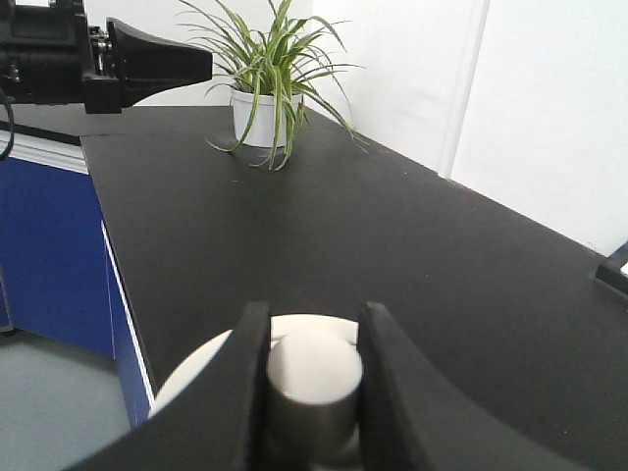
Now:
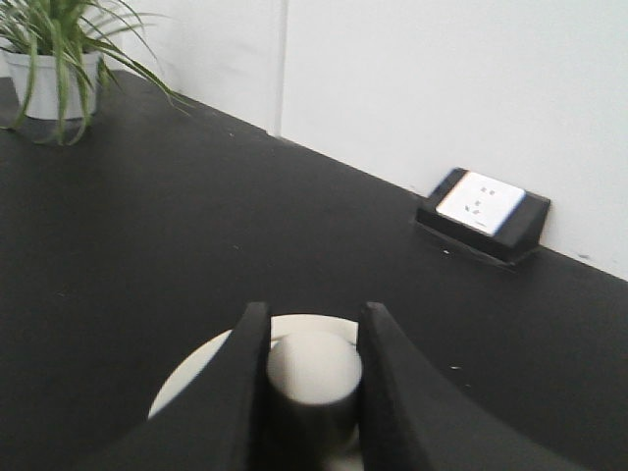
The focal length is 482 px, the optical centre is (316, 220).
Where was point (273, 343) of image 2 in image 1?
on the gripper
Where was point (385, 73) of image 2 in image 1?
[574, 133]
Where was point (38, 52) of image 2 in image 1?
[260, 92]
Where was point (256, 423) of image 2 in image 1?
on the gripper
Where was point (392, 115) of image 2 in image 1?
[577, 173]
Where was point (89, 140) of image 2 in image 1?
[291, 167]
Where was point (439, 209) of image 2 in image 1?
[623, 269]
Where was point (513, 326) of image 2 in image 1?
out of view
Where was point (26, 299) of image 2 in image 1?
[273, 291]
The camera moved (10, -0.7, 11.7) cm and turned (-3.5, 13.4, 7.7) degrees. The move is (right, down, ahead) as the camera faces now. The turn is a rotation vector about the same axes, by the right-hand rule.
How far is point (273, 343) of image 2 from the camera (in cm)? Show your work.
In image 1: it moves with the camera, so can't triangulate
Estimated depth ≈ 11.2 cm
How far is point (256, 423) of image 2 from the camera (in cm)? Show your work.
In image 1: it moves with the camera, so can't triangulate
Estimated depth ≈ 8.3 cm
